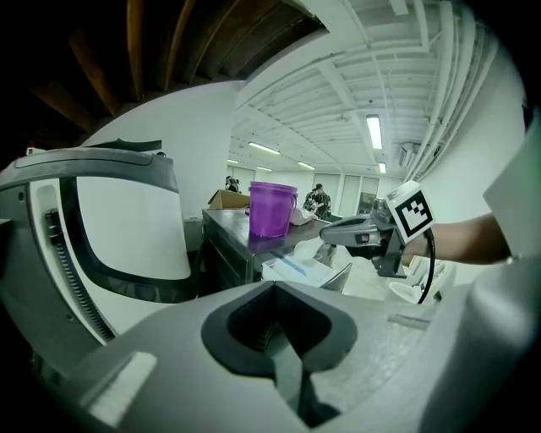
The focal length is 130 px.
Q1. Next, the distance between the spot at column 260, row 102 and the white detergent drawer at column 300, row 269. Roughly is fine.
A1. About 111 in

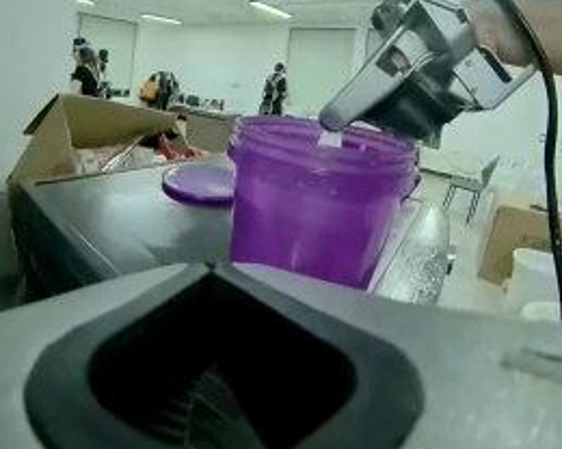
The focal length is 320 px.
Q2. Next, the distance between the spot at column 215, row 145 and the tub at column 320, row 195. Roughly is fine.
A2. About 179 in

